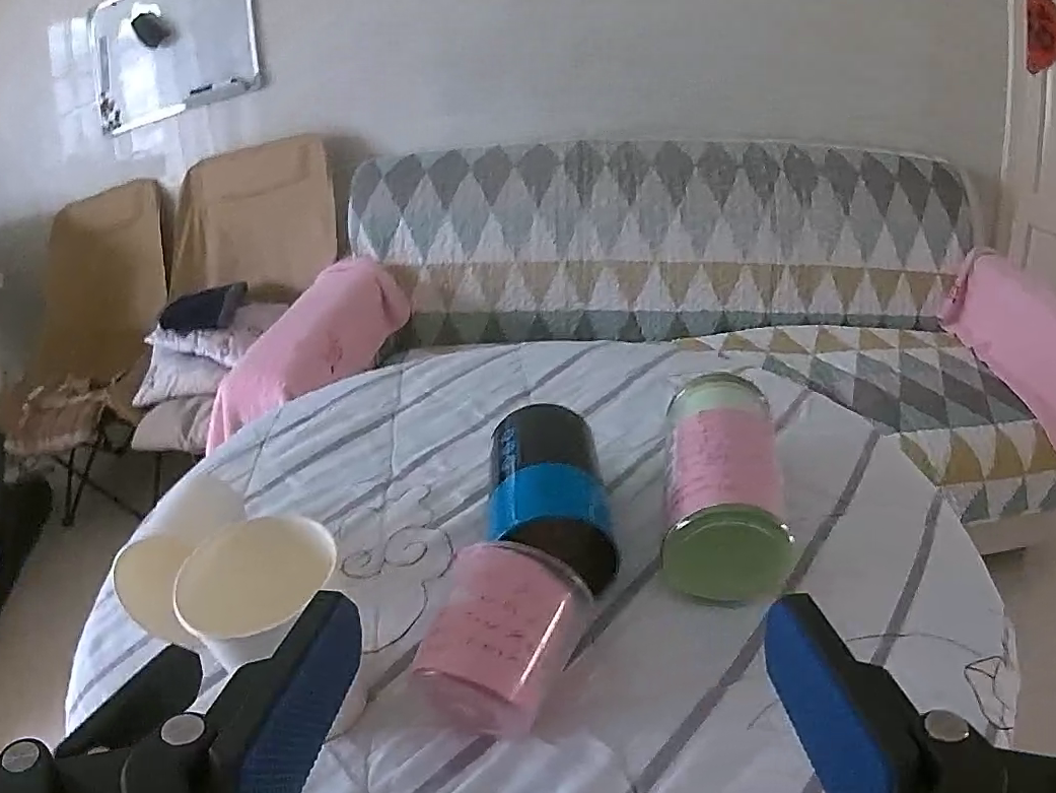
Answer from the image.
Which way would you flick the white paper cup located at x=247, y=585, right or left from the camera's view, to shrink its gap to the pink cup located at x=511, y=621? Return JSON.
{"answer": "right"}
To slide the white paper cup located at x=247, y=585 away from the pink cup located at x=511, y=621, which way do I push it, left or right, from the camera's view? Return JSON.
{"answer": "left"}
